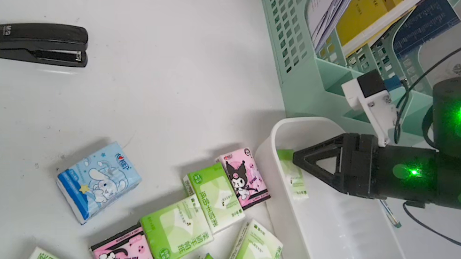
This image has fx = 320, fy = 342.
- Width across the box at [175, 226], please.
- Around 70 mm across.
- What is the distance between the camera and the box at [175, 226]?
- Its depth is about 352 mm.
